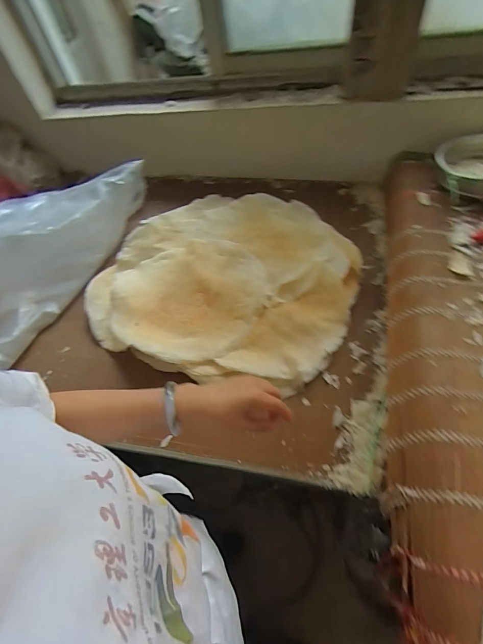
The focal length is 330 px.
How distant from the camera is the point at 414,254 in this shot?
0.708m

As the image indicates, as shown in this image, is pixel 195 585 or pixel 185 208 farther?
pixel 185 208

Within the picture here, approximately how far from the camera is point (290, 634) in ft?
3.297

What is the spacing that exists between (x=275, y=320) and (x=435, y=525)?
1.500 ft

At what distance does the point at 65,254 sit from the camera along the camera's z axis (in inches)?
37.03

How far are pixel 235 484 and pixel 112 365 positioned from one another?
76.8 cm

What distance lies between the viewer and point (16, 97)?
3.527ft

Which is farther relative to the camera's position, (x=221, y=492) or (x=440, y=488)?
(x=221, y=492)

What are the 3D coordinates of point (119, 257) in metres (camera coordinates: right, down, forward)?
(-0.346, -0.183, 0.943)

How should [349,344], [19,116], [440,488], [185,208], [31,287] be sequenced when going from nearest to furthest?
[440,488] → [349,344] → [31,287] → [185,208] → [19,116]

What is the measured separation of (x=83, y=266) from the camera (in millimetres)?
934

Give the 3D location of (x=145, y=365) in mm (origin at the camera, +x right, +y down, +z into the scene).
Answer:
(-220, 99, 764)

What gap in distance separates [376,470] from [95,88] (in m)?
1.417

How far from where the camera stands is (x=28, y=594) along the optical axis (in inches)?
6.27

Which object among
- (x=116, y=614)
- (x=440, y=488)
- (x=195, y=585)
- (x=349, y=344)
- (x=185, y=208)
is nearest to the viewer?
(x=116, y=614)

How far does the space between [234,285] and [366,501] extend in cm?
67.3

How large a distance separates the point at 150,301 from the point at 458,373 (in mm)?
654

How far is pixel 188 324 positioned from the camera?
2.522 ft

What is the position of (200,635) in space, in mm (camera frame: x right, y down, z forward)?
(-33, 253, 269)

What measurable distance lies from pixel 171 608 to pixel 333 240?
809 mm

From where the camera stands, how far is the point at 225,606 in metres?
0.364

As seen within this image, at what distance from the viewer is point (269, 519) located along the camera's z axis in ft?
3.919
